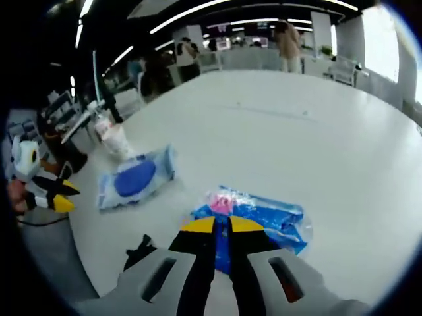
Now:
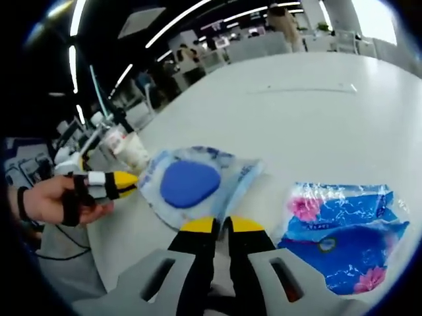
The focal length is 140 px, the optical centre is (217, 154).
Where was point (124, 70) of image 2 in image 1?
[123, 50]
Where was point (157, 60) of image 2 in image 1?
[155, 48]
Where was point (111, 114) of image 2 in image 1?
[102, 100]
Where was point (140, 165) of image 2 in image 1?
[120, 152]
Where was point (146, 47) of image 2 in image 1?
[150, 32]
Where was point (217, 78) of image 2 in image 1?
[203, 83]
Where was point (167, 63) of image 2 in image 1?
[166, 53]
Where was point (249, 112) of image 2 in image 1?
[212, 125]
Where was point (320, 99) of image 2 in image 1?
[276, 124]
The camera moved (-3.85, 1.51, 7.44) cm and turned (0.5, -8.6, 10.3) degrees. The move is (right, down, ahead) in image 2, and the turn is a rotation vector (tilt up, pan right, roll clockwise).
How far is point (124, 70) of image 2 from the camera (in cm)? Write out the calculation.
In image 1: (123, 50)
Lens distortion: too large to triangulate
Depth ~ 320.4 cm
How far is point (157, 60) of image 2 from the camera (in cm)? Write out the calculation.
In image 1: (155, 48)
Lens distortion: too large to triangulate
Depth ~ 323.9 cm
